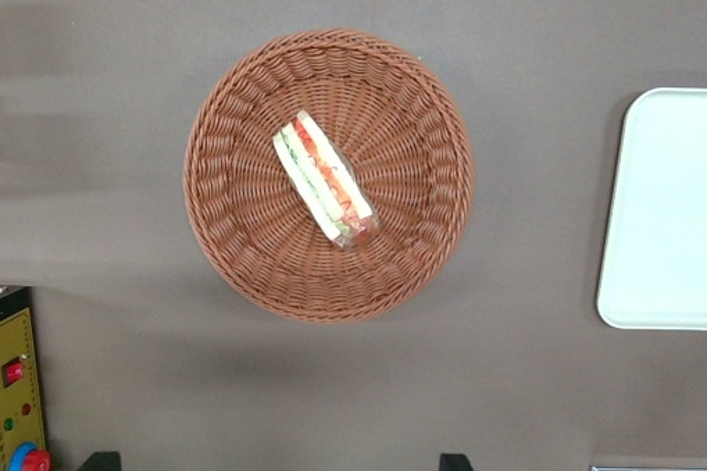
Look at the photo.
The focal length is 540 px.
Q: If the camera swivels sideways, in which direction, right or left, does the round reddish-brown basket at pixel (224, 234) get centred before it is lost?
A: left
Q: Trimming one side off the image so that the part of the round reddish-brown basket at pixel (224, 234) is cut out, which side goes, the left or right?
A: left
